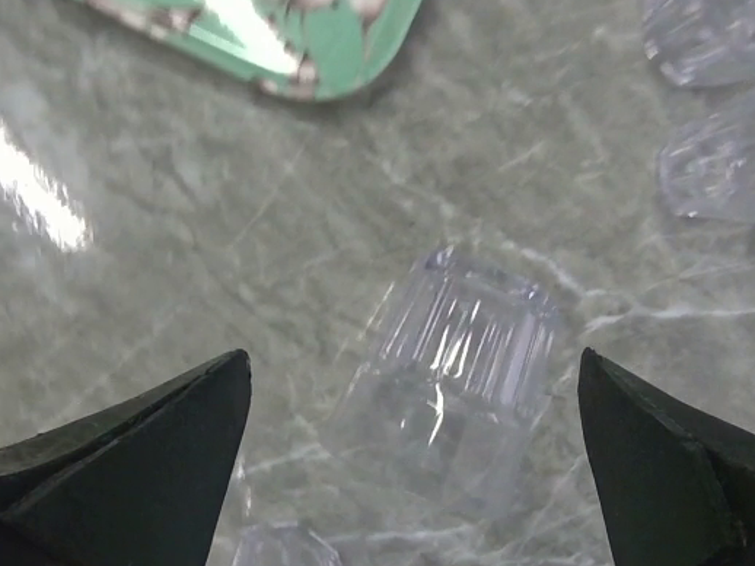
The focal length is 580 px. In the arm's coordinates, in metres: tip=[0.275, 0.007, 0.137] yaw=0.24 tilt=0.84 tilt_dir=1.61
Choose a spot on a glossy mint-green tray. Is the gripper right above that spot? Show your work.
Glossy mint-green tray: at (305, 22)
Going straight down, the gripper lands at: (362, 320)
Gap right in the picture ≈ -0.026 m
Gap up in the picture ≈ 0.134 m
Picture right, in the arm's axes = (cos(yaw), sin(yaw)) = (cos(0.24), sin(0.24)) = (0.971, 0.238)
Picture up, in the arm's axes = (-sin(yaw), cos(yaw)) = (-0.238, 0.971)
Move = gap right × picture right + gap up × picture up = -0.026 × (0.971, 0.238) + 0.134 × (-0.238, 0.971) = (-0.057, 0.124) m
Goal = tip + move = (0.275, 0.007) + (-0.057, 0.124) = (0.218, 0.131) m
Length of the move = √((-0.057)² + 0.124²) = 0.136 m
Lined up (within 0.02 m)? 0.136 ≥ 0.02, so no
